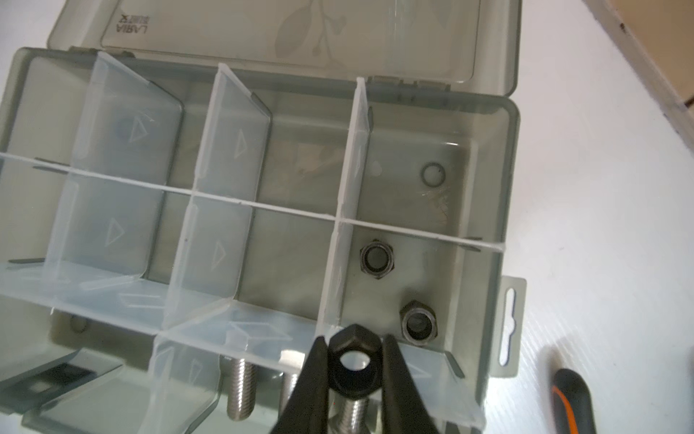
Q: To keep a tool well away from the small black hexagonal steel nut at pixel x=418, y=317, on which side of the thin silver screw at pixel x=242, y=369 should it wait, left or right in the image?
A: left
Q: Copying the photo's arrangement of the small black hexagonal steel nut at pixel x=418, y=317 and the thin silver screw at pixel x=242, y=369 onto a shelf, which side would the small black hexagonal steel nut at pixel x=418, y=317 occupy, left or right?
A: right
